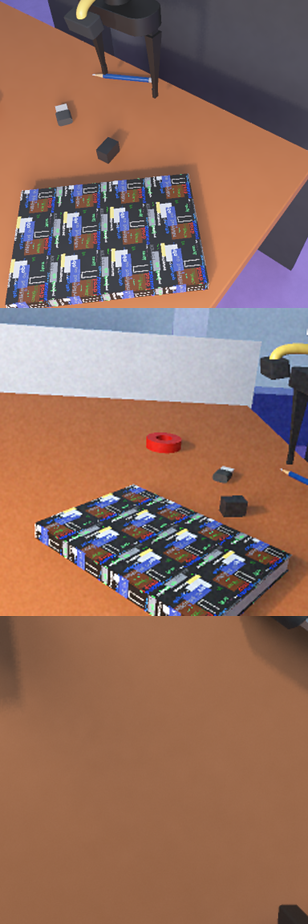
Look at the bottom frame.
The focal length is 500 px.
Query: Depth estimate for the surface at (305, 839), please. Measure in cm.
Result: 19.8 centimetres
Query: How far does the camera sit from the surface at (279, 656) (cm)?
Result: 18.5 centimetres
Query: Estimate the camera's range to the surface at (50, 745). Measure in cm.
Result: 18.0 centimetres
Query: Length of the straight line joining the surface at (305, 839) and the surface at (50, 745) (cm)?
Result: 10.2 centimetres
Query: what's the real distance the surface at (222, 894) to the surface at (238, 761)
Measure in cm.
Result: 5.2 centimetres
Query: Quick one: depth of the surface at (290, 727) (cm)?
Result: 19.0 centimetres
